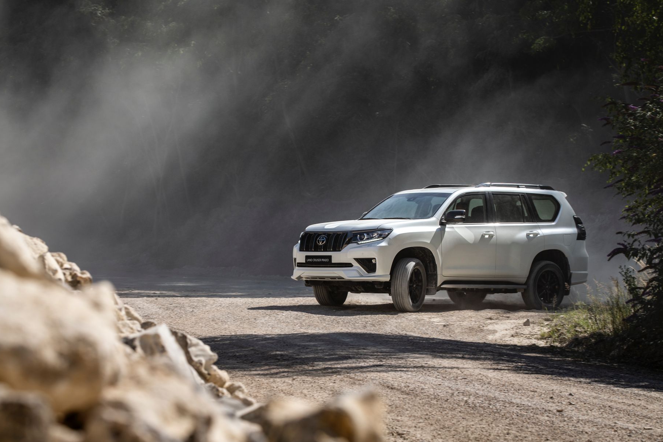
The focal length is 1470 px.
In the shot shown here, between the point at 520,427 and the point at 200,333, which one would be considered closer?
the point at 520,427

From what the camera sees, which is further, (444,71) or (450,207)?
(444,71)

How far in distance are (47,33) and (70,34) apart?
1.21 metres

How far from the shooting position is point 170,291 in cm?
3244

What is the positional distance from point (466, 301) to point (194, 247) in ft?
153

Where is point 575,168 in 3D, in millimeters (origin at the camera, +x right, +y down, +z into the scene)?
(9707, -2086, 58714)

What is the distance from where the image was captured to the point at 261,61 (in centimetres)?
7578

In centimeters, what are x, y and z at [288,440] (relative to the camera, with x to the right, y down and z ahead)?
(-11, 57, 380)

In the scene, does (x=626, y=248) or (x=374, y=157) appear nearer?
(x=626, y=248)

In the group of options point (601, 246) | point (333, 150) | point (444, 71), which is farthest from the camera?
point (333, 150)

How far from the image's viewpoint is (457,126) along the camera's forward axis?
64.8 m

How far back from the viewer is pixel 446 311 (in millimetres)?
26053

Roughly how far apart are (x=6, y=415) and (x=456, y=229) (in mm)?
23189

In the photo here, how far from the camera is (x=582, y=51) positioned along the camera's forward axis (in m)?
57.8

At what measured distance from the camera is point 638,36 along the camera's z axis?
103ft

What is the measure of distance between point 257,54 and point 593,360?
194ft

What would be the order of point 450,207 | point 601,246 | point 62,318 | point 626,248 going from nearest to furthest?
point 62,318
point 626,248
point 450,207
point 601,246

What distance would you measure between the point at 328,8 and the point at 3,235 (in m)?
66.1

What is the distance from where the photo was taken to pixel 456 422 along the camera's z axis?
10.0 m

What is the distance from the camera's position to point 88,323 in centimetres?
345

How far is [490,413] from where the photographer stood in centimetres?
1058

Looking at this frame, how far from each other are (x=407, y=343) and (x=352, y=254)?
6874 mm

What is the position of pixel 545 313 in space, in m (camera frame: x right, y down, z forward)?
(3.72, 1.61, 25.60)
